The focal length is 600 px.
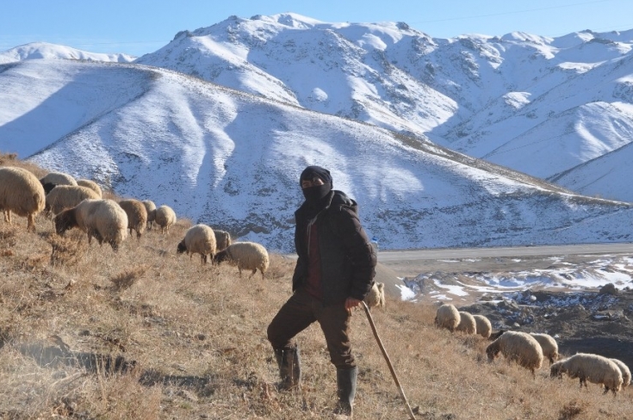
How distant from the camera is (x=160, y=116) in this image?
68978 millimetres

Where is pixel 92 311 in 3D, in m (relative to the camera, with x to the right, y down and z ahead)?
(-2.45, 1.12, 6.60)

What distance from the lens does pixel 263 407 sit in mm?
5429

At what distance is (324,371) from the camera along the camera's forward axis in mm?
7098

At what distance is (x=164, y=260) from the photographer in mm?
11670

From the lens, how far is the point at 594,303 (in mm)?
29690

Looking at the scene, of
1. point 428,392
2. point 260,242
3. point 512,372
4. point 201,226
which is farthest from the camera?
point 260,242

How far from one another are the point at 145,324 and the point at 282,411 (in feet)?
7.57

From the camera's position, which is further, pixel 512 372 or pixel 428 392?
pixel 512 372

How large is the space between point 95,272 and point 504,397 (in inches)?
244

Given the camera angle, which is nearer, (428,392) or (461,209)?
(428,392)

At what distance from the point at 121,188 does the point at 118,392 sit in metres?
51.0

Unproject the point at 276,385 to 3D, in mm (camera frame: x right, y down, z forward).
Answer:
(-407, 1801, 6146)

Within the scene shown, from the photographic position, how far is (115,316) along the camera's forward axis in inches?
266

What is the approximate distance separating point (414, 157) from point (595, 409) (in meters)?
61.1

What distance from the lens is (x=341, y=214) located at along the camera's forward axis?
5539 millimetres

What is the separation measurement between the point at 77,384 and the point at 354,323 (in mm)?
7397

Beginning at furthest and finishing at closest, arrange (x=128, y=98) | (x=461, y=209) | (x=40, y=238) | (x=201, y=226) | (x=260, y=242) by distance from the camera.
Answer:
(x=128, y=98) > (x=461, y=209) > (x=260, y=242) > (x=201, y=226) > (x=40, y=238)

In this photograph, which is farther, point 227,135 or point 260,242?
point 227,135

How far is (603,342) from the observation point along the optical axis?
76.2 ft

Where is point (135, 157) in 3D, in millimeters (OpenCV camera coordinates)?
(-17546, -5053, 58701)

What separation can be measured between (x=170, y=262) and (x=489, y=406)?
670 cm

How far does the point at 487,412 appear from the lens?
7292mm
